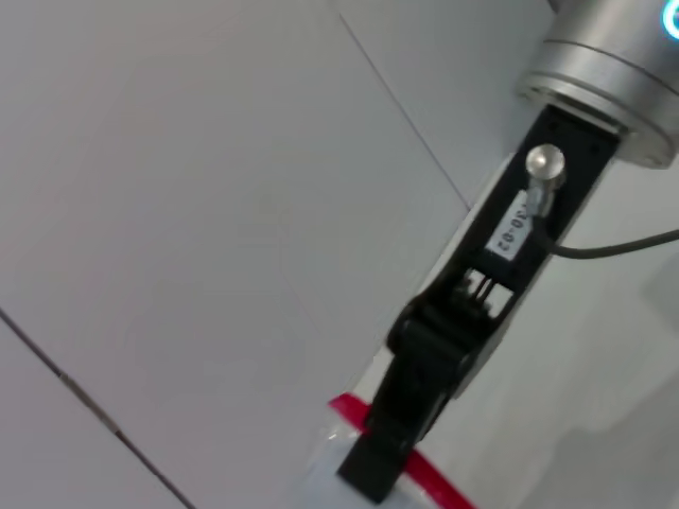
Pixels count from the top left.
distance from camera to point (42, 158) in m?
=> 0.364
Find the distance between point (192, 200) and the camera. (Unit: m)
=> 0.418
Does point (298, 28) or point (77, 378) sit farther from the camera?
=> point (298, 28)
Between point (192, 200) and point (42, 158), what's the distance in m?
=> 0.091
